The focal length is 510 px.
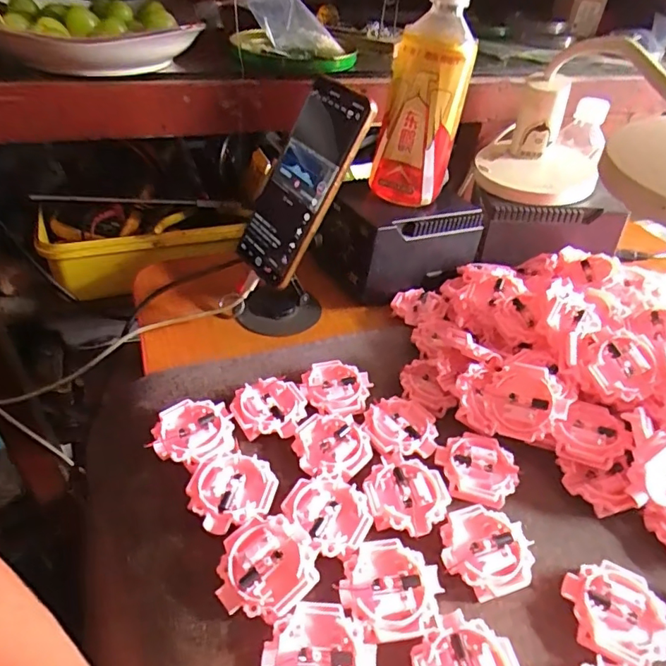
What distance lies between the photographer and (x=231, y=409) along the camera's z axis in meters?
0.372

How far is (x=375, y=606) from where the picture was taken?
0.273 meters

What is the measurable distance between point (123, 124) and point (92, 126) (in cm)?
2.6

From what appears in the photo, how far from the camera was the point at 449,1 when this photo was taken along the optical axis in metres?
0.424

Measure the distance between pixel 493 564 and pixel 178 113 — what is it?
447 mm

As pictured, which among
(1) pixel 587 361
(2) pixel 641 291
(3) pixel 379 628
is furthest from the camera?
(2) pixel 641 291

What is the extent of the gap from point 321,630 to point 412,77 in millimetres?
420

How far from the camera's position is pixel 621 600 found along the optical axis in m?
0.288

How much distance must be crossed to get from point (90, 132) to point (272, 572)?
39.3 centimetres

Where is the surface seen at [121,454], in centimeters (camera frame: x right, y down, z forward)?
(-14.9, 8.6, 36.0)

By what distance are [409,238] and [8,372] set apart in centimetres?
48.2

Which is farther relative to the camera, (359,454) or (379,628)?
(359,454)

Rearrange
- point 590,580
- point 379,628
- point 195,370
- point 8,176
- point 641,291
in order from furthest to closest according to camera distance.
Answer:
point 8,176
point 641,291
point 195,370
point 590,580
point 379,628

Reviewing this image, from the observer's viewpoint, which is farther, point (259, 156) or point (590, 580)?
point (259, 156)

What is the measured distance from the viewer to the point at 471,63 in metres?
0.442

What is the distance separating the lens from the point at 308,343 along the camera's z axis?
45.5 centimetres

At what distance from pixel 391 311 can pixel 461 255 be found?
0.321 ft

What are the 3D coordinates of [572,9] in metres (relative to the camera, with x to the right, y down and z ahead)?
(0.347, -0.469, 0.742)

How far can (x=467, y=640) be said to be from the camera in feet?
0.867

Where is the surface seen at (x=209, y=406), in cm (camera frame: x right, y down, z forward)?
(-8.8, 5.3, 36.7)

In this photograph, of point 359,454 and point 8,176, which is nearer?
point 359,454

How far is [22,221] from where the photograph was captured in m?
0.557

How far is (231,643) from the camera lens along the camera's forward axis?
0.266 metres
